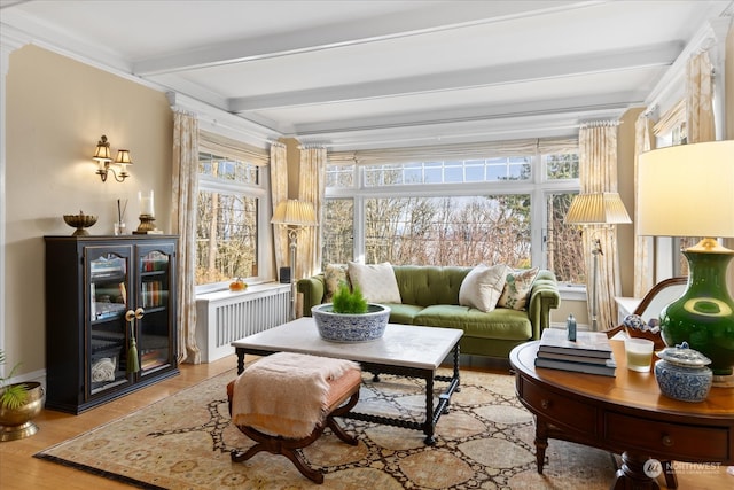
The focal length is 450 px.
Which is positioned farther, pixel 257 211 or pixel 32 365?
pixel 257 211

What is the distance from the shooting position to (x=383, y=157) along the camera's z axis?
17.8 feet

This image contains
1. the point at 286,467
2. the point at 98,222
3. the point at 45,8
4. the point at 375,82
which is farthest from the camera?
the point at 375,82

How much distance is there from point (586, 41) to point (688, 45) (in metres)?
0.63

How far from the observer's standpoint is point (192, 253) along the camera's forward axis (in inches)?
162

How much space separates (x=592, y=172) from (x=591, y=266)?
941mm

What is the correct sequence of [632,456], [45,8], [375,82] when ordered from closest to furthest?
[632,456] → [45,8] → [375,82]

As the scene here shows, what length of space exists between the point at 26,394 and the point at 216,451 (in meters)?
1.19

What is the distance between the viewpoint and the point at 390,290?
477cm

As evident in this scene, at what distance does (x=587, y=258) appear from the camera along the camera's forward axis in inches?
180

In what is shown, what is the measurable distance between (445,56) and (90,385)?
3.48 m

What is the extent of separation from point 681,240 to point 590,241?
2.93ft

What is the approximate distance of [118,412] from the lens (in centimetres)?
296

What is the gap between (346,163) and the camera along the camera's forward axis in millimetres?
5605

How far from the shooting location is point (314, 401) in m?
2.08

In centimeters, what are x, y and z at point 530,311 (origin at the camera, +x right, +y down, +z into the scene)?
(143, 58, 396)

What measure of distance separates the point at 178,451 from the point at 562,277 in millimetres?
4052

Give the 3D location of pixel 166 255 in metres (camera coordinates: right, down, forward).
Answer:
(-1.64, 0.08, 3.70)

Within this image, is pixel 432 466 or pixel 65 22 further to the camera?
pixel 65 22

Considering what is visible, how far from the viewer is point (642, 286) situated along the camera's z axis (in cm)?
421

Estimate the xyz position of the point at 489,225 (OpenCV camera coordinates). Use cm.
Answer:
(139, -22, 514)

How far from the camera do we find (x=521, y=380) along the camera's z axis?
1.69 m

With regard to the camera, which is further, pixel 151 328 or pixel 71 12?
pixel 151 328
